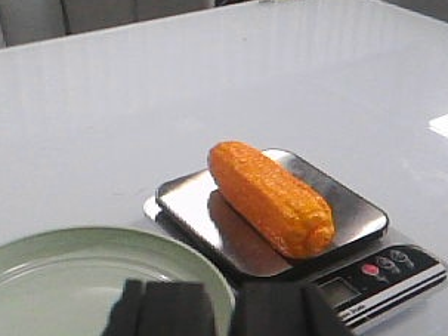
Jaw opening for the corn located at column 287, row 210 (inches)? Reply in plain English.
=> Width-wise, the corn located at column 287, row 210 comes in at 1.8 in.
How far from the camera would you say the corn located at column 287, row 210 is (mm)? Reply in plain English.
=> Relative to the camera, the corn located at column 287, row 210 sits at a depth of 479 mm.
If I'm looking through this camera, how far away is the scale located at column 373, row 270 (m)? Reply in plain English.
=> Looking through the camera, the scale located at column 373, row 270 is about 0.504 m away.
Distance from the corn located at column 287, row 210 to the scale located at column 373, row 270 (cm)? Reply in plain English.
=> As the crow flies, the scale located at column 373, row 270 to the corn located at column 287, row 210 is 7.9 cm.
